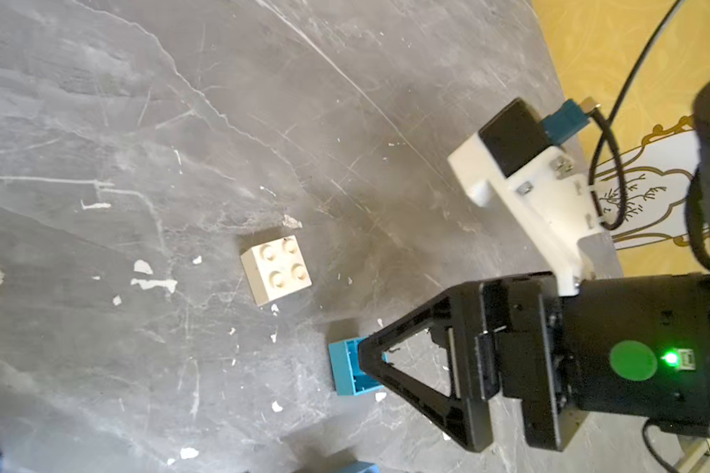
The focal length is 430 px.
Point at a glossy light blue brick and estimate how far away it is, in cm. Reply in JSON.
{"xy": [349, 386], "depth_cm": 25.9}
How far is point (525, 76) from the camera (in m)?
0.554
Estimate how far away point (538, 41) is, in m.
0.606
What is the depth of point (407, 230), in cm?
35.4
